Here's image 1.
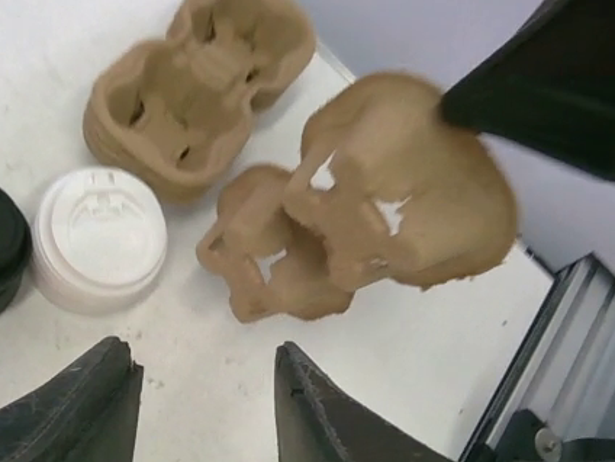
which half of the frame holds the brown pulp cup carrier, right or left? left
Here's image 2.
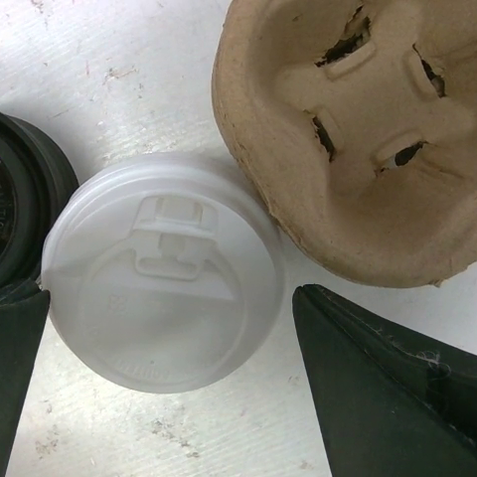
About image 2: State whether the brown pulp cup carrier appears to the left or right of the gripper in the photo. right
